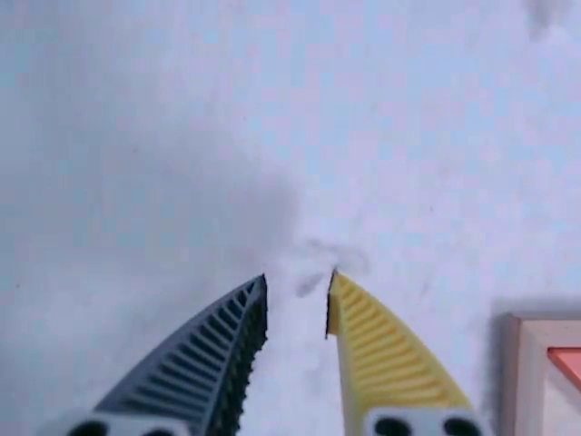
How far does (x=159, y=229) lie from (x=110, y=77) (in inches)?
2.12

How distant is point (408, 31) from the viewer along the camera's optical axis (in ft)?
0.46

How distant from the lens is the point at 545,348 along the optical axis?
141 millimetres

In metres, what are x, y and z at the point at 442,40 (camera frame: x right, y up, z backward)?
(0.052, 0.061, -0.141)

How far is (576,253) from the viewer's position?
0.15 metres

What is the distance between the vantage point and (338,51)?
0.14 m

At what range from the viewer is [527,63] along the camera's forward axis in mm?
142

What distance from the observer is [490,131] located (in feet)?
0.47

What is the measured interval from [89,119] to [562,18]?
0.17 m

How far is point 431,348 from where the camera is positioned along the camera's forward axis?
148 mm

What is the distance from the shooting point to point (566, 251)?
14.7 centimetres

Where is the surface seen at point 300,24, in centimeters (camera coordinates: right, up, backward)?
(0.4, 6.6, -14.0)

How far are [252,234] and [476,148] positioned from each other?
3.29 inches

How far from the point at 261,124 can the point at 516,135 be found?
0.09m

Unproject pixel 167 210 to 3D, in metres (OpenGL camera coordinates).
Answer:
(-0.043, 0.003, -0.143)

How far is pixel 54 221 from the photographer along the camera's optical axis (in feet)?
0.47

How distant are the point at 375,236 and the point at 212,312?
0.07 m

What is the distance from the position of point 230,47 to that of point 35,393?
0.14 m
